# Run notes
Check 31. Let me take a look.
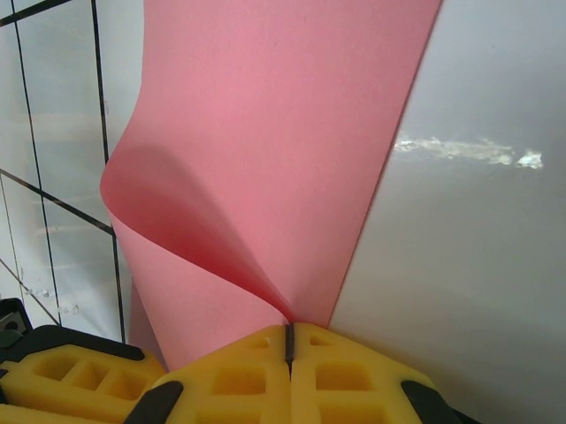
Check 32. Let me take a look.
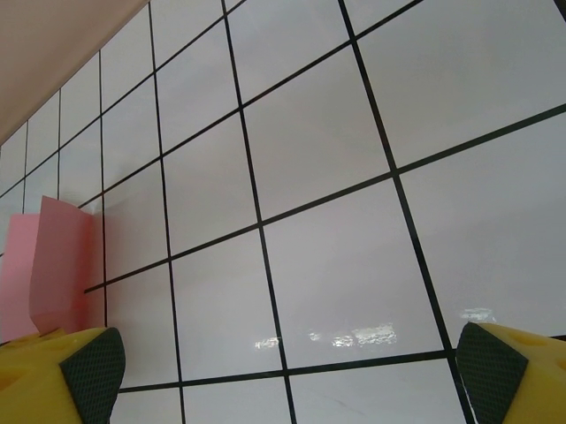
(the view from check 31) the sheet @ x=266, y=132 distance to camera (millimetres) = 88
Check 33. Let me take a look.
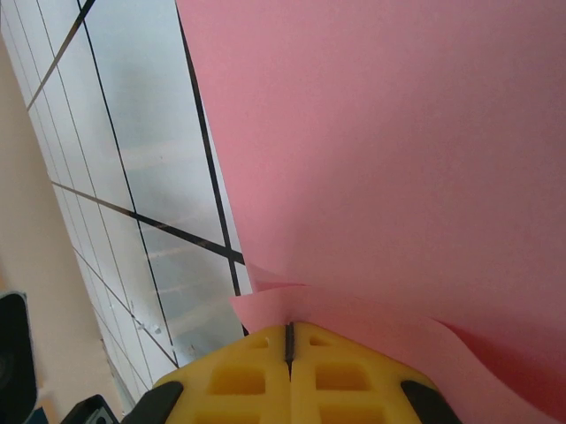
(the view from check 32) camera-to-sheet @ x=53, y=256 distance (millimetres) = 340
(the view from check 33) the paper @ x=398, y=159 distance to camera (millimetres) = 56
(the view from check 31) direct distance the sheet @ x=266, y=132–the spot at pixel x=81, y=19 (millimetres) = 114
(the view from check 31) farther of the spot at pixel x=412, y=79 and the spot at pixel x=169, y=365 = spot at pixel x=169, y=365
